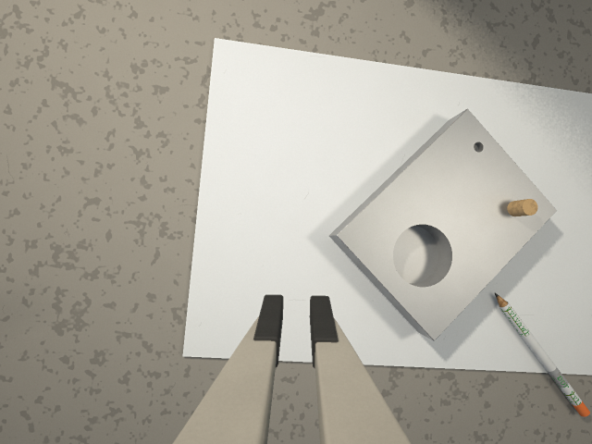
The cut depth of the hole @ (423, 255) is 23 millimetres.
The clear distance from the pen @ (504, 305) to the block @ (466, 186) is 24 millimetres.
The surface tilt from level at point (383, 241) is 0 deg.
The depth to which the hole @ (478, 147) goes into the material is 7 millimetres.
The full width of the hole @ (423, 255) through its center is 52 millimetres.
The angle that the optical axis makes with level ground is 83 deg.
